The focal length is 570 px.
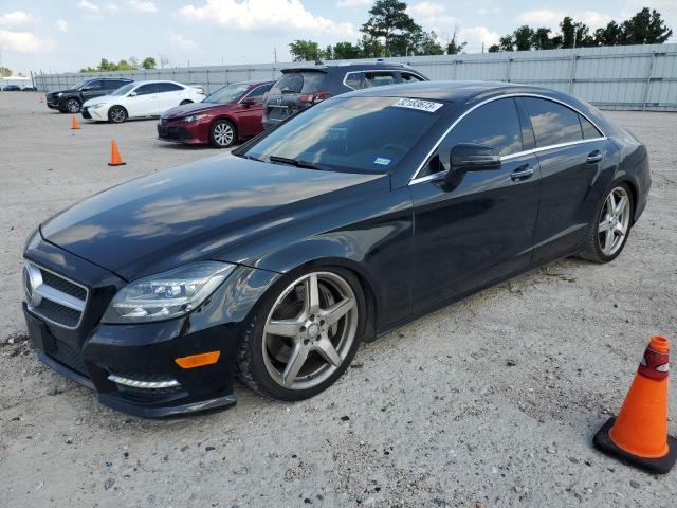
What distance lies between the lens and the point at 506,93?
3885 millimetres

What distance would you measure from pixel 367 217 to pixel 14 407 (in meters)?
2.07

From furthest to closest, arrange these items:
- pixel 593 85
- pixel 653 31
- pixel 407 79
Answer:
1. pixel 653 31
2. pixel 593 85
3. pixel 407 79

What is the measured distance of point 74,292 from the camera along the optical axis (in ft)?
8.65

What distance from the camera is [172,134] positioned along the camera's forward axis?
1247 cm

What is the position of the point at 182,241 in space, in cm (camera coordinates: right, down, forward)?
(-73, -6, 264)

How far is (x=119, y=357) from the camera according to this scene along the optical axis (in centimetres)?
245

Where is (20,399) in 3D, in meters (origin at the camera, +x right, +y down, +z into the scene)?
(-1.67, 0.77, 2.99)

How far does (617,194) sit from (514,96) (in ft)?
5.02

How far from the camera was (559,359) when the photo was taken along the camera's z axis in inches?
132

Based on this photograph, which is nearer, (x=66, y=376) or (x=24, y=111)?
(x=66, y=376)

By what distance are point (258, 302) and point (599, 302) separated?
2.78 metres

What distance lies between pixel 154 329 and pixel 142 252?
0.40m

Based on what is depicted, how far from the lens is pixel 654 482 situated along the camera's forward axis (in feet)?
7.75

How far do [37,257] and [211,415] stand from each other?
46.7 inches

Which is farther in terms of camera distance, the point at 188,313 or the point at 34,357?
the point at 34,357

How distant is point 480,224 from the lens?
355 centimetres

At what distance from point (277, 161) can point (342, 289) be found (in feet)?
3.98

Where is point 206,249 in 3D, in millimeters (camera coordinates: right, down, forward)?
(-600, -22, 2588)

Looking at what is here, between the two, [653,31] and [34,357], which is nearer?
[34,357]

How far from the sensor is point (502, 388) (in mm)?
3064

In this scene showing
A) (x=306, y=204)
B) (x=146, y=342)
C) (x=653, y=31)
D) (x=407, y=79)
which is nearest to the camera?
(x=146, y=342)

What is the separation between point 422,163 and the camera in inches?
129
